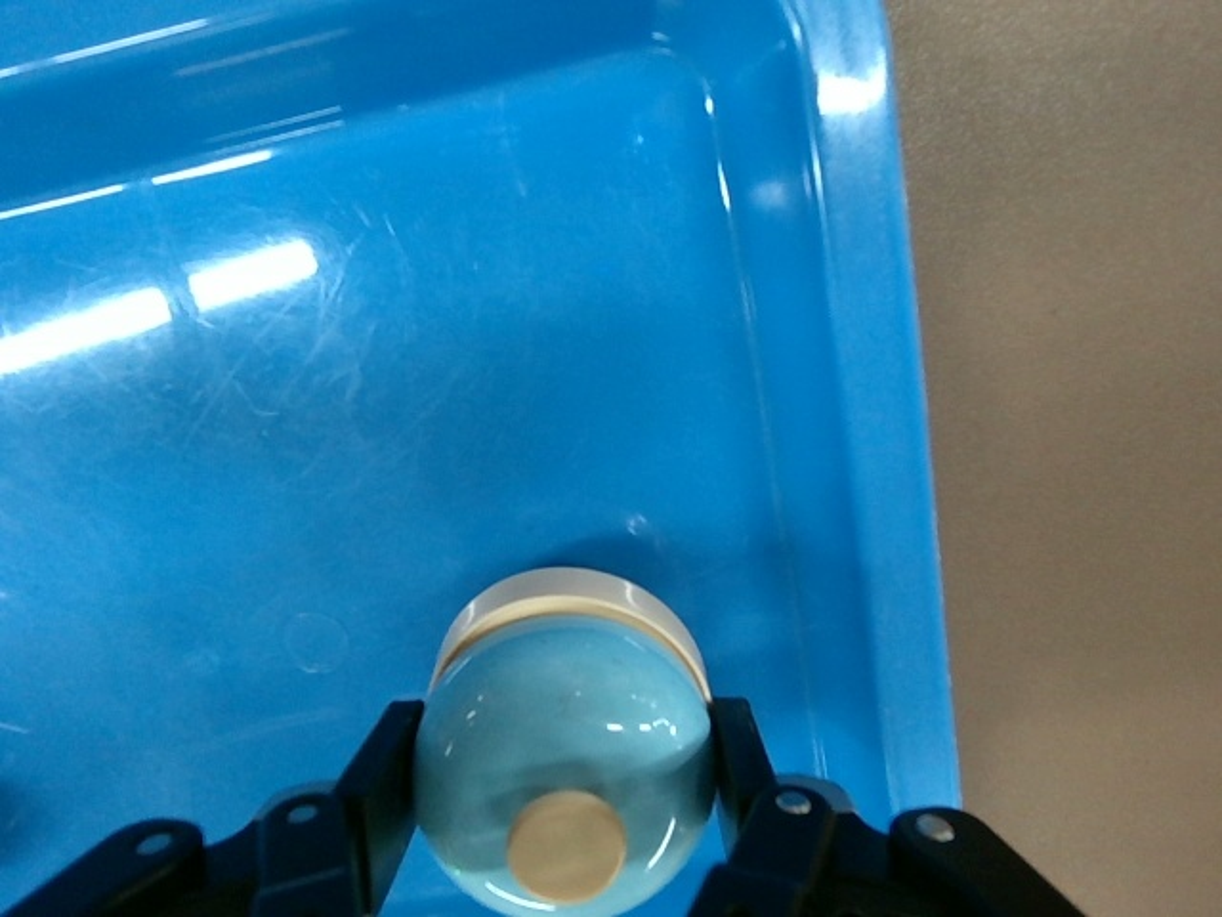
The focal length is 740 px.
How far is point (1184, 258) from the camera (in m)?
0.150
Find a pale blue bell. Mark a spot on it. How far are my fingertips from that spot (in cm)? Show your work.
Where the fingertips would meet: at (566, 730), depth: about 16.4 cm
Pale blue bell: at (564, 774), depth: about 12.3 cm
Ahead = object depth - fingertip depth = 12.3 - 16.4 = -4.1 cm
Right of the fingertips: about 0.2 cm
Down from the fingertips: about -0.7 cm
Total distance = sqrt(ahead^2 + right^2 + down^2) = sqrt((-4.1)^2 + 0.2^2 + (-0.7)^2) = 4.2 cm
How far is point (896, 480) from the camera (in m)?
0.132
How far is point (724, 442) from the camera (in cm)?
15.9
